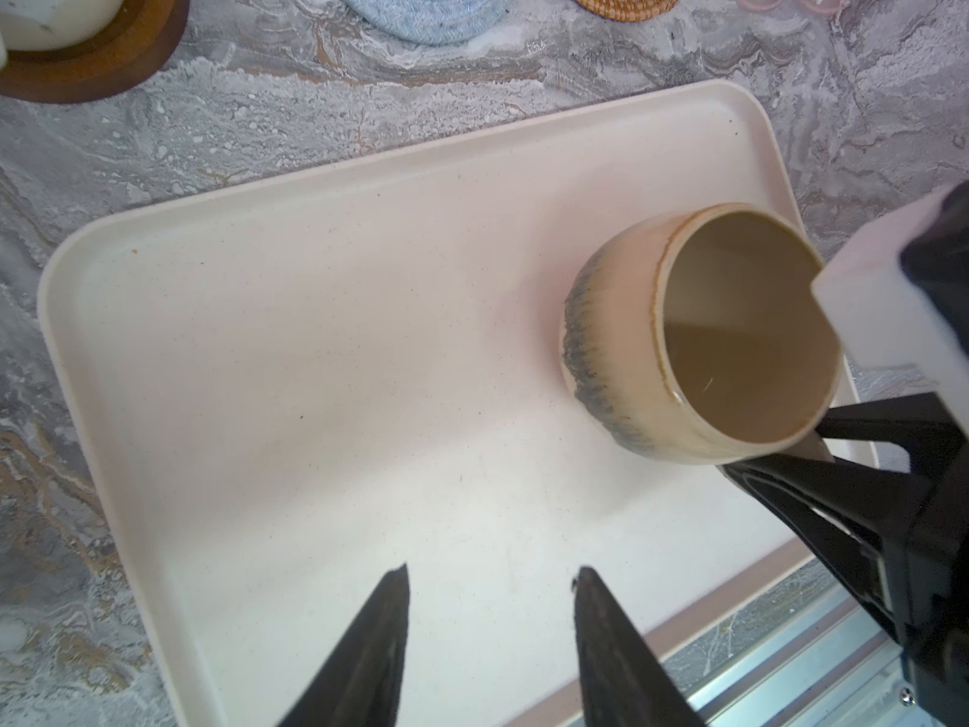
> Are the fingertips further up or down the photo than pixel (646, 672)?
Up.
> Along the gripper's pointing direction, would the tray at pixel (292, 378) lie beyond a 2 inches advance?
Yes.
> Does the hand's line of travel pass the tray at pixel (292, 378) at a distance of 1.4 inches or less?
No.
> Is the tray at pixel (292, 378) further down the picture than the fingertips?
No.
